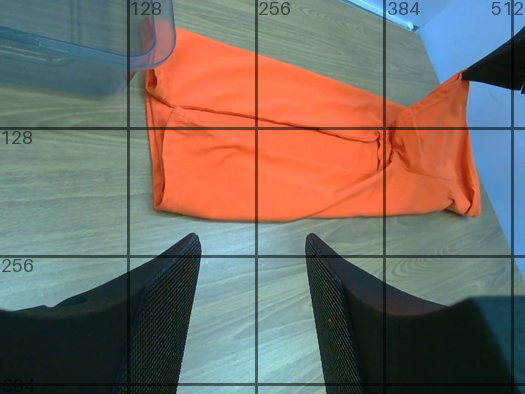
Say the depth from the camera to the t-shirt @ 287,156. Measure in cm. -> It's roughly 40cm from the lens.
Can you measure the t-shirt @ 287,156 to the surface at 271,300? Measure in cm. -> The distance is about 17cm.
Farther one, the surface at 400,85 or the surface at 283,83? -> My answer is the surface at 400,85.
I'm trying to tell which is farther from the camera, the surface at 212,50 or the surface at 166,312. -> The surface at 212,50 is the more distant one.
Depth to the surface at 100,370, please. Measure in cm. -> 6cm from the camera.
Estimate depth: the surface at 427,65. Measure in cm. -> 77cm or so.
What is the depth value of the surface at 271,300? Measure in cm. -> Close to 33cm.
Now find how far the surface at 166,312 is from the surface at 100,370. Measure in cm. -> Estimated: 3cm.
